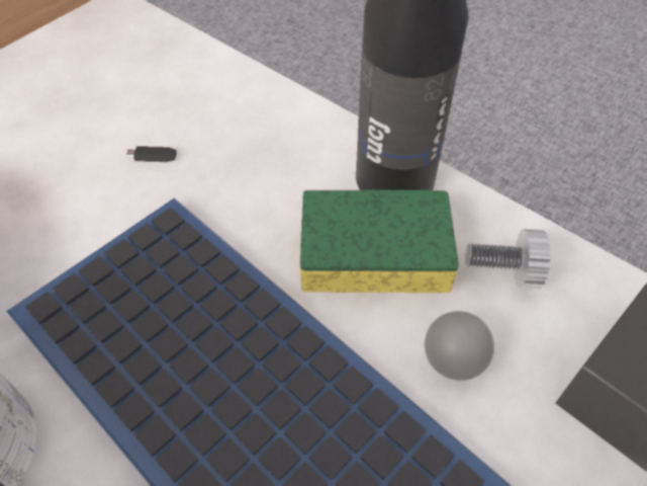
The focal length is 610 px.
1. Judging by depth only, is the bolt at column 518, row 258 nearer to the viewer than the plug at column 152, row 154?
Options: No | Yes
Yes
2. Judging by depth only, is the surface at column 251, row 71 nearer to the viewer than the ball at column 459, row 345?
Options: No | Yes
No
3. Judging by depth only, is the surface at column 16, row 403 nearer to the viewer than the sponge at column 377, row 241?
Options: No | Yes
Yes
4. Judging by depth only, is the surface at column 108, row 206 nearer to the viewer than the surface at column 281, row 455?
Options: Yes | No
No
